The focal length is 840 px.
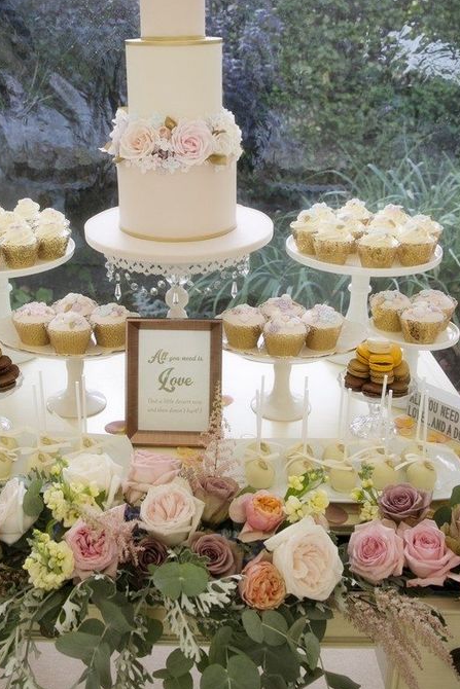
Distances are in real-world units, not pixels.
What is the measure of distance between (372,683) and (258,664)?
1316 mm

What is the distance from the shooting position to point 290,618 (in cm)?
167

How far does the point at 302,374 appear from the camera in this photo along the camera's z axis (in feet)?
8.95

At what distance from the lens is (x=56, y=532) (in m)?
1.75

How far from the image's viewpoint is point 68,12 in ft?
9.58

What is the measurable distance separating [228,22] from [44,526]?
202 centimetres

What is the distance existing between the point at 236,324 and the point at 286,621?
877mm

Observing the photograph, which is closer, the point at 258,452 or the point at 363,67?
the point at 258,452

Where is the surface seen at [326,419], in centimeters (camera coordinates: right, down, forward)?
(27, 21, 245)

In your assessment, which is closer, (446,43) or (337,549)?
(337,549)

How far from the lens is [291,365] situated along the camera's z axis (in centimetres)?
256

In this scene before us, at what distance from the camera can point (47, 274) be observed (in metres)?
3.36

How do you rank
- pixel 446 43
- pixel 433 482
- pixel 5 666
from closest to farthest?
pixel 5 666 → pixel 433 482 → pixel 446 43

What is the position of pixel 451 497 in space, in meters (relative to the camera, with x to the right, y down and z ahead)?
(0.49, 0.34, 1.95)

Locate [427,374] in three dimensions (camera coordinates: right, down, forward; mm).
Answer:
(631, 93, 2758)

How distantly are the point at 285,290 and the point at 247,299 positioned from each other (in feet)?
0.51

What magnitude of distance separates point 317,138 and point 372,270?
85cm

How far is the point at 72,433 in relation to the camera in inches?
85.2

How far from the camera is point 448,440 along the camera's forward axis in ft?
7.68

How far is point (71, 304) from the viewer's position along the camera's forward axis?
2399 millimetres

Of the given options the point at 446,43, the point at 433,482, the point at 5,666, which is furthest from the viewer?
the point at 446,43

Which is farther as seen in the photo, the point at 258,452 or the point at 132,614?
the point at 258,452

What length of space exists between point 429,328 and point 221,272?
1108mm
